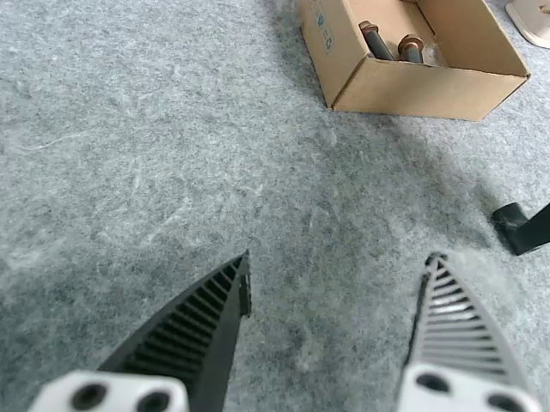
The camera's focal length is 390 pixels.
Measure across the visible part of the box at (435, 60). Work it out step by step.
Actual size ≈ 15.9 cm
Edge pixels: (312, 60), (522, 60)
Apparent size = 522 - 312 = 210 px
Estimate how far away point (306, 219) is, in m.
0.22
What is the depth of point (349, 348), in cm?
19.3
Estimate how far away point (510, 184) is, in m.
0.30
